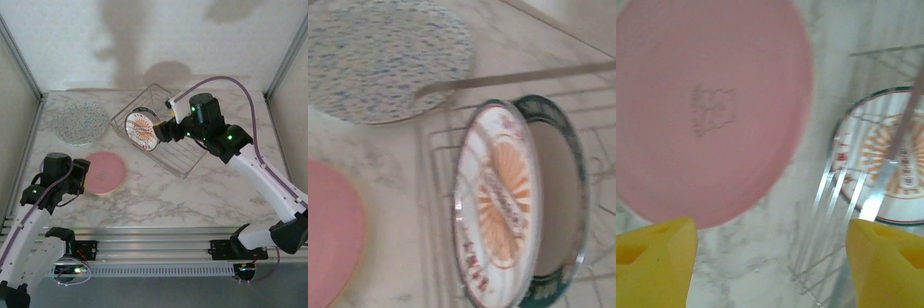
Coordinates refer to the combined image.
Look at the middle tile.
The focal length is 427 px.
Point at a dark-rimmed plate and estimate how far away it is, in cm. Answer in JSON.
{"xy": [568, 201], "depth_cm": 29.1}
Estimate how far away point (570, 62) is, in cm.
59.7
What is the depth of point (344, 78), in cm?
57.5
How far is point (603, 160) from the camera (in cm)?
49.9
